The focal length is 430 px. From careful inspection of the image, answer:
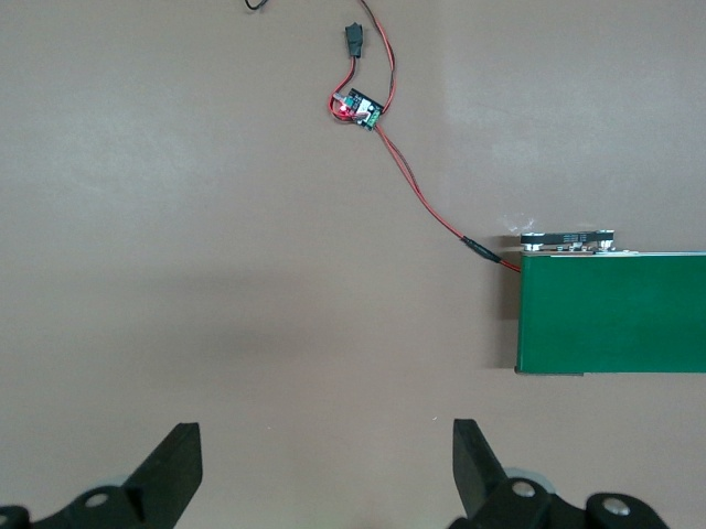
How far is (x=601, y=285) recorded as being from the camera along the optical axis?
0.511 m

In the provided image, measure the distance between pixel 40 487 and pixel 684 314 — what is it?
0.974 metres

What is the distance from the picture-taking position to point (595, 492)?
63.2 cm

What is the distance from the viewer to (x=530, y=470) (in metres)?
0.633

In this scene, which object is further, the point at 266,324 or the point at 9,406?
the point at 9,406

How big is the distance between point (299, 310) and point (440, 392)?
0.237 m

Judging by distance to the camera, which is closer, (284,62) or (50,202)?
(284,62)

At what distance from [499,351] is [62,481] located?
720 millimetres

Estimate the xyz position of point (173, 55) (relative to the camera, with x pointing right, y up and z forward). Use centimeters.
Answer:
(-24.3, 28.4, 56.3)

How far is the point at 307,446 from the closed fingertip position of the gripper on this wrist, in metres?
0.532

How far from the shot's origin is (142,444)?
26.22 inches

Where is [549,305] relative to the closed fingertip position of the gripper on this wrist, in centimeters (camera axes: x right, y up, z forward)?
(24.7, 1.8, 35.7)

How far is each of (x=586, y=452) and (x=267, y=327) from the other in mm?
502

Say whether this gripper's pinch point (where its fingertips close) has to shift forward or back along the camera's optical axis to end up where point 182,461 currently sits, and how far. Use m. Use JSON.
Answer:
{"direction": "back", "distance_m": 0.030}

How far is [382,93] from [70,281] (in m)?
0.524

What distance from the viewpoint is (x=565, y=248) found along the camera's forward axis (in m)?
0.519

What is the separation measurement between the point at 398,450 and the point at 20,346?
1.963ft

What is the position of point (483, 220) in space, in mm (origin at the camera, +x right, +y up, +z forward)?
(171, 65, 575)

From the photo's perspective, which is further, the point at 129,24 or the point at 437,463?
the point at 437,463

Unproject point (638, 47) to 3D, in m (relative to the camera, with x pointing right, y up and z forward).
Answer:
(0.350, 0.275, 0.526)

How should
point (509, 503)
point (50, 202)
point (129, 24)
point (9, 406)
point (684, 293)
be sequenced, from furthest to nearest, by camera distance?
point (9, 406) > point (50, 202) > point (129, 24) > point (684, 293) > point (509, 503)

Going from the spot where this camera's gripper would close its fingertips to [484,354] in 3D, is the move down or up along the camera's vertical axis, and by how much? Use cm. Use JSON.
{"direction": "down", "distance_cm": 5.9}

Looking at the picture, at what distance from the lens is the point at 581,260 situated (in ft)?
1.666

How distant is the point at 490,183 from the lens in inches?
22.29

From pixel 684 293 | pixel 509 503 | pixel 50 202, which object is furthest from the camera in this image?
pixel 50 202

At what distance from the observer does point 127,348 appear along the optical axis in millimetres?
639

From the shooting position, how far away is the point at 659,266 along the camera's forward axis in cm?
50.2
